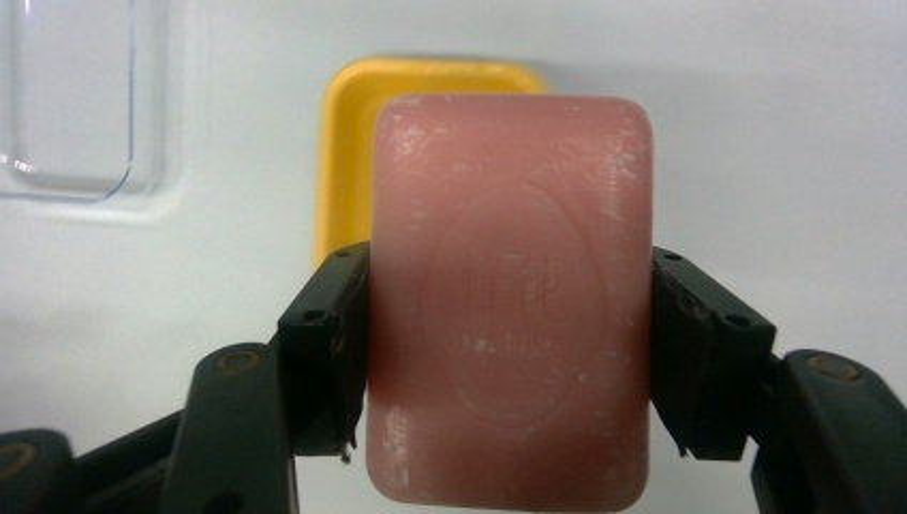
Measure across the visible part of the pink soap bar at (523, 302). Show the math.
Real size ≈ 4.9 cm
Opposite edges: (371, 300), (649, 305)
Size in pixels = √((649 - 371)² + (305 - 300)²) = 278 px
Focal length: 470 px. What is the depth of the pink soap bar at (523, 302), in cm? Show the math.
Depth = focal length · real size / size in pixels = 470 · 4.9 / 278 = 8.3 cm
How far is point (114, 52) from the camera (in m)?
0.232
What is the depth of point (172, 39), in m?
0.230
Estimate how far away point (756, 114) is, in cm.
20.5
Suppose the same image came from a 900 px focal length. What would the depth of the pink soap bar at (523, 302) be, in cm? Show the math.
Depth = focal length · real size / size in pixels = 900 · 4.9 / 278 = 15.9 cm
